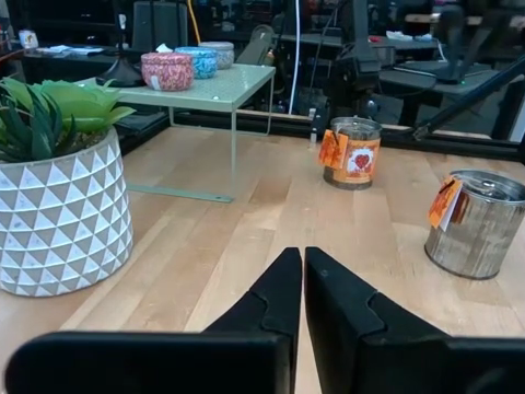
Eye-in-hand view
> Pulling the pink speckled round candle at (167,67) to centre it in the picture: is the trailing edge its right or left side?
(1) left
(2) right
1
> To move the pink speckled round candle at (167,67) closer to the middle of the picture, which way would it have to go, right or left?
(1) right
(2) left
1
